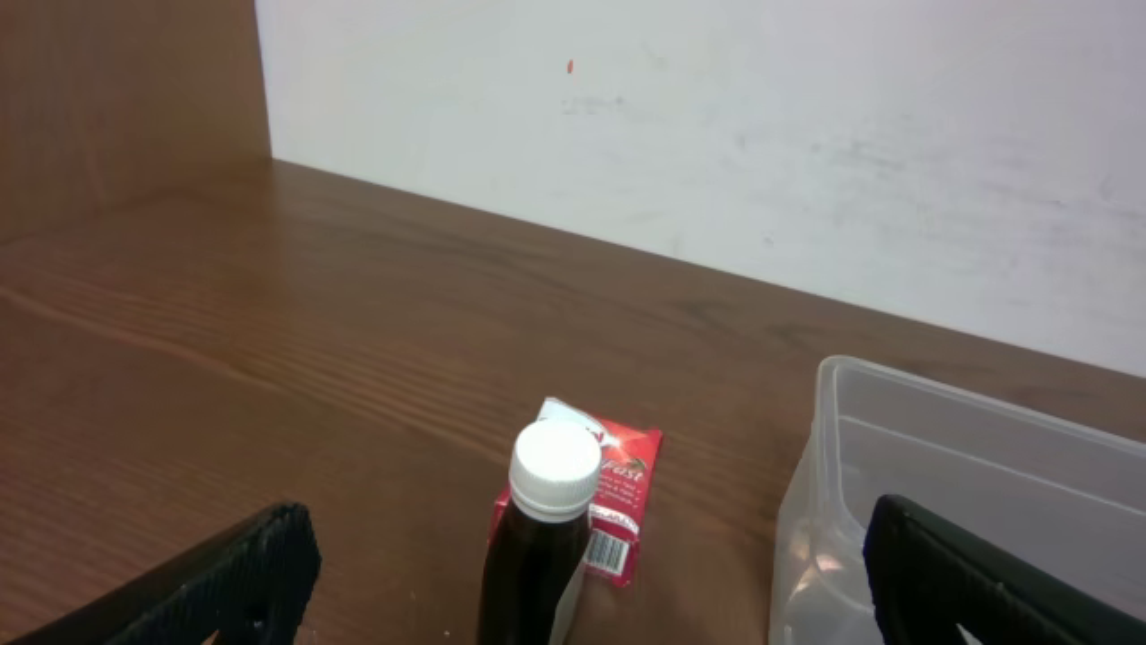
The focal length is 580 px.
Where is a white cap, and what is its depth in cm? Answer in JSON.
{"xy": [555, 466], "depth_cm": 18.7}
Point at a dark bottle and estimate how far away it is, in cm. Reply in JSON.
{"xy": [534, 558], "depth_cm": 19.4}
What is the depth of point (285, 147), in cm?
70.8
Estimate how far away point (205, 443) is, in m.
0.317
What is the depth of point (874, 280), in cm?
57.7
